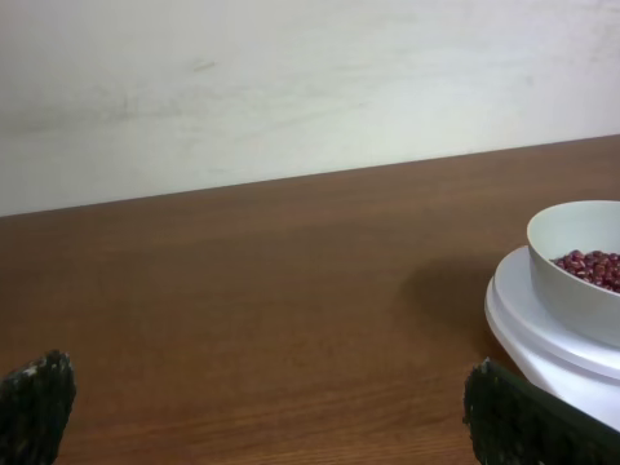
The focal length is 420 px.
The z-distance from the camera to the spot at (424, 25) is 0.549 metres.
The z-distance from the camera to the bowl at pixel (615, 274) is 0.301 metres.
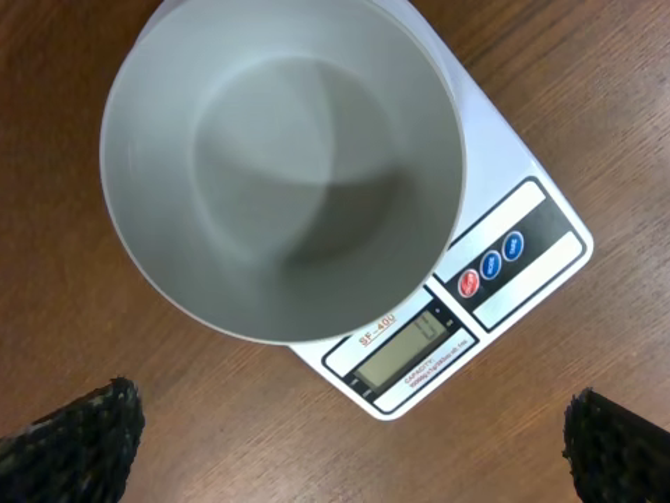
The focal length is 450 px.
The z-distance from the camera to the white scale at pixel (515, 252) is 0.224 metres.
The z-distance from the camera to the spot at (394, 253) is 0.182 metres.
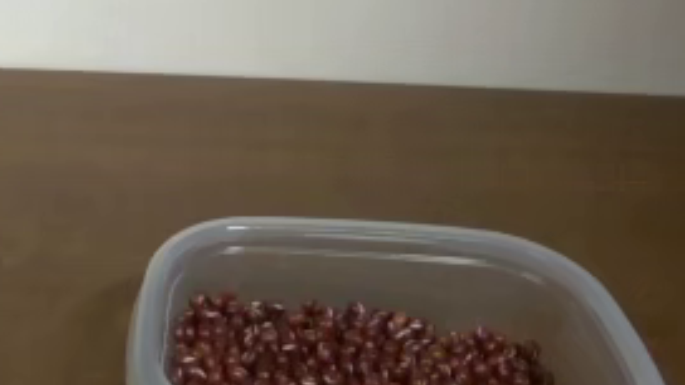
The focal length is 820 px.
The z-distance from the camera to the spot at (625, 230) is 0.494 metres.
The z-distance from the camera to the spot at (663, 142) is 0.596 metres.
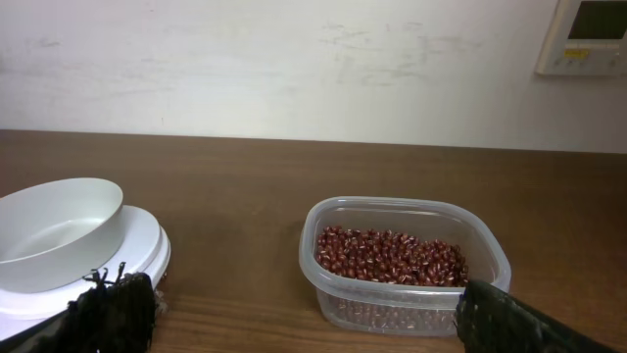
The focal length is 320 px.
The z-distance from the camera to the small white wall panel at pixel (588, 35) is 0.485 metres.
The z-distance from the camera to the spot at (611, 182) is 0.491 metres.
